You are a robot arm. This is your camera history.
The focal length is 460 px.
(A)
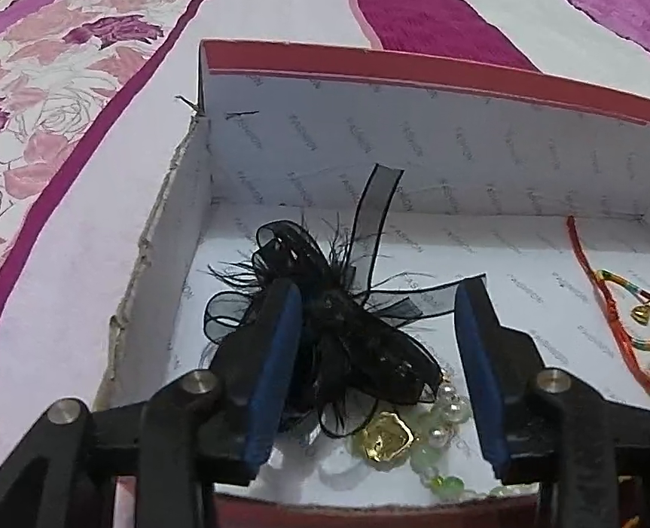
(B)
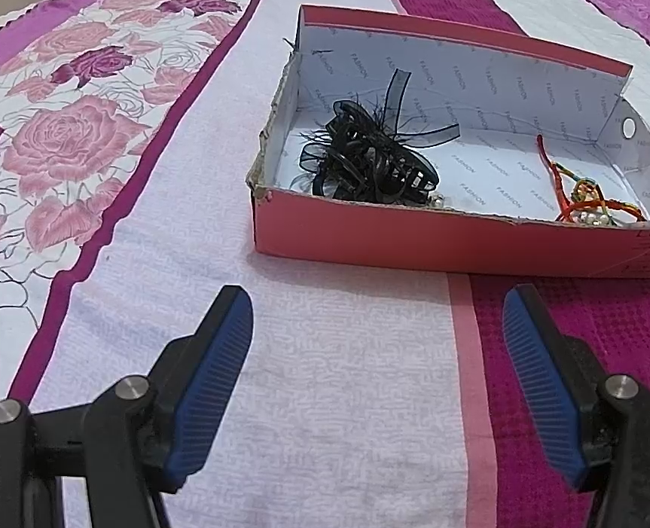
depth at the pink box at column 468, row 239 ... 22 centimeters
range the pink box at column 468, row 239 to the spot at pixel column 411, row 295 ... 4 centimeters
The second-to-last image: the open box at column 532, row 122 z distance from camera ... 20 centimeters
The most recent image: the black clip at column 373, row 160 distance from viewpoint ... 25 centimeters
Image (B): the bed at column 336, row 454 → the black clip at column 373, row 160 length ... 15 centimeters
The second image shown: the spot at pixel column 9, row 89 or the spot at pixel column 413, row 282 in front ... The spot at pixel column 413, row 282
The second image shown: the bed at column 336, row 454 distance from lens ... 18 centimeters
